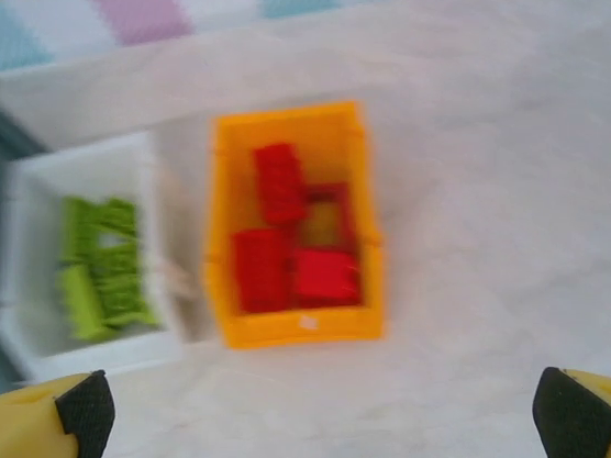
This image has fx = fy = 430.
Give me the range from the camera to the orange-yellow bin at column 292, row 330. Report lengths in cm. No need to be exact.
31 centimeters
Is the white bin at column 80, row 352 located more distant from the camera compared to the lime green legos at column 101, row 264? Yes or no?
no
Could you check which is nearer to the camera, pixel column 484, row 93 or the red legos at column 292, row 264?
the red legos at column 292, row 264
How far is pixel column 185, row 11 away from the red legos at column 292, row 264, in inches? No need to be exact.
13 inches
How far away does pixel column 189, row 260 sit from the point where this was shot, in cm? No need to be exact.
39 centimeters
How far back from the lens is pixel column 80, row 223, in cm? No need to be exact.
38 centimeters
